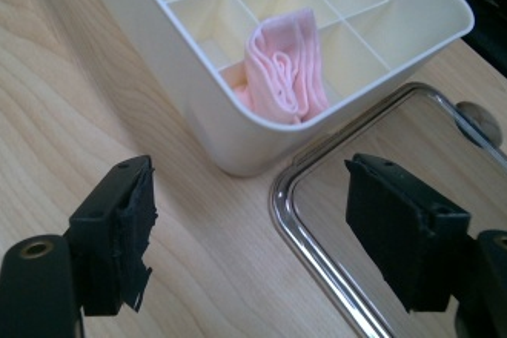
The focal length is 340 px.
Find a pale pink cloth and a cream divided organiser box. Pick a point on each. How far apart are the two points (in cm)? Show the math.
Pale pink cloth: pixel (281, 94), depth ≈ 17.1 cm
Cream divided organiser box: pixel (189, 13), depth ≈ 22.2 cm
Gap across the image ≈ 8.2 cm
Depth gap = 22.2 − 17.1 = 5.1 cm
Distance = √(gap across the image² + depth gap²) = √(8.2² + 5.1²) = 9.7 cm
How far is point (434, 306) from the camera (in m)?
0.071
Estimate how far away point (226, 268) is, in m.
0.192
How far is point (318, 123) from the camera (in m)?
0.164
